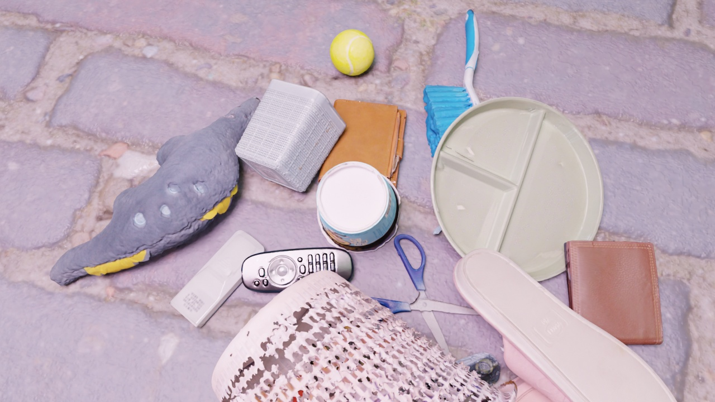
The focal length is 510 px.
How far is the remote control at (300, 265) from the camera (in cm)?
63.0
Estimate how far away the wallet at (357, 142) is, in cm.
70.5
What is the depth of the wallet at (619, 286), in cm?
60.2
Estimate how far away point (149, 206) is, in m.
0.611
